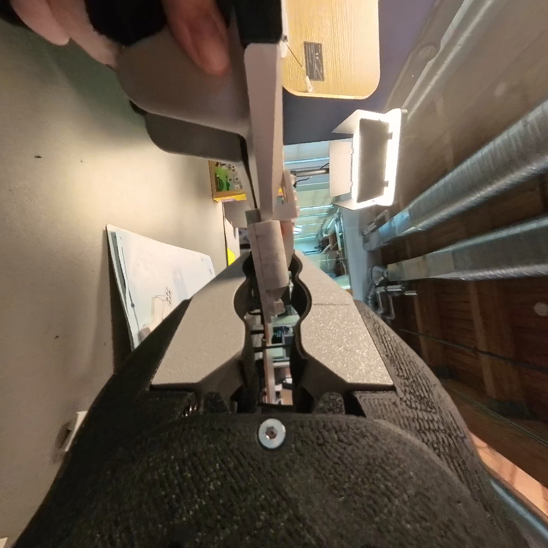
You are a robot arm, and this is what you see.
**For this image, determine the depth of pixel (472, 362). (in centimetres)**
323.0

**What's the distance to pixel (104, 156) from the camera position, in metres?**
0.168

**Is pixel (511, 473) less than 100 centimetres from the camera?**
no

